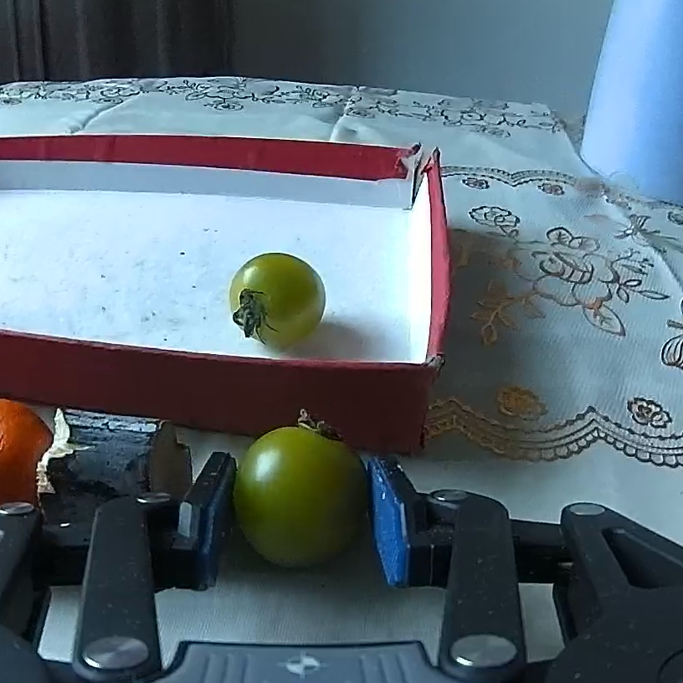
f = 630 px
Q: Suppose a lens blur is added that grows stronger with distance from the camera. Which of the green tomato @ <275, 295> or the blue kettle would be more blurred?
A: the blue kettle
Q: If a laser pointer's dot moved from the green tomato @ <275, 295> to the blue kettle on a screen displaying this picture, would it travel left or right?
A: right
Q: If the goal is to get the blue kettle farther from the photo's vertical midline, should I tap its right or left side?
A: left
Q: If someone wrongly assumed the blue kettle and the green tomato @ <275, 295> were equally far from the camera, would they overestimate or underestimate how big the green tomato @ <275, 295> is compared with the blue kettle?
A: overestimate
